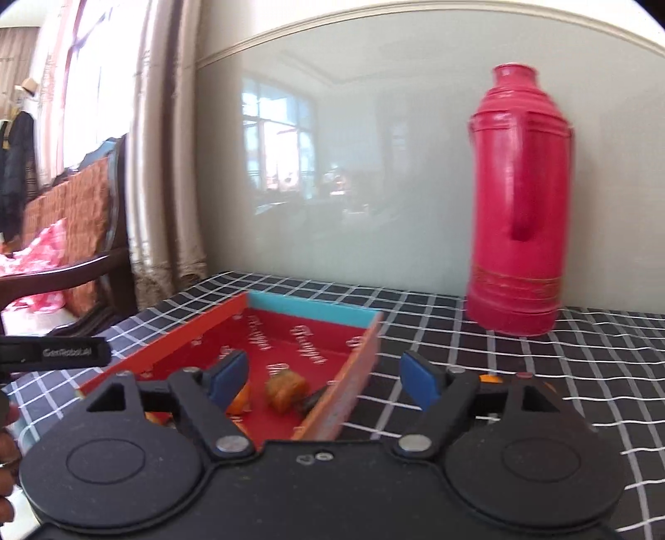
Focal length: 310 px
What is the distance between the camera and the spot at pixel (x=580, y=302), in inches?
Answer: Around 15.7in.
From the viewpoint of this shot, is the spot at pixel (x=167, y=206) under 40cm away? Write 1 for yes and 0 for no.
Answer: 0
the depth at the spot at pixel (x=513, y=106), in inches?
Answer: Around 9.7in.
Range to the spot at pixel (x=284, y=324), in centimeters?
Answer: Around 35.1cm.
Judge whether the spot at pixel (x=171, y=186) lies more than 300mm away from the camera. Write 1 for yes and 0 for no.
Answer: 1
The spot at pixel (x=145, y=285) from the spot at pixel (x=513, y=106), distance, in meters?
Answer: Around 0.732m.
